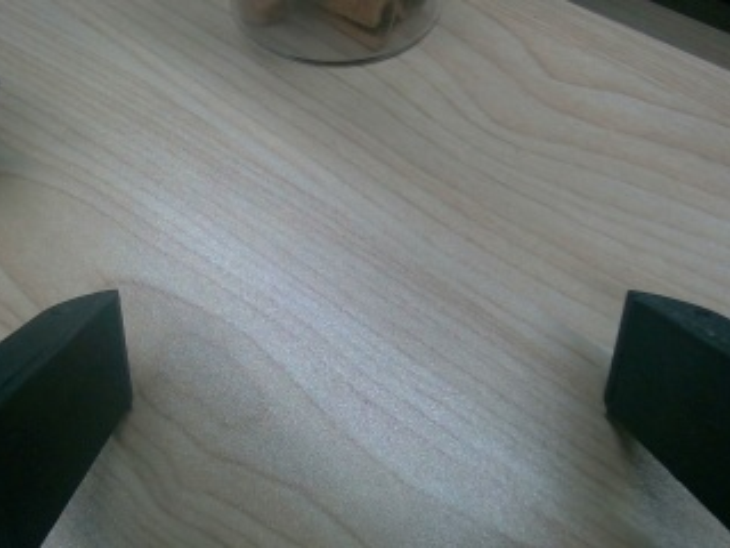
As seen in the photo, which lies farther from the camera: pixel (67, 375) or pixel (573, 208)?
pixel (573, 208)

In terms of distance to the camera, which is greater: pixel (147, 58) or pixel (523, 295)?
pixel (147, 58)

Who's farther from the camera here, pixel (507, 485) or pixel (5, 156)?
pixel (5, 156)

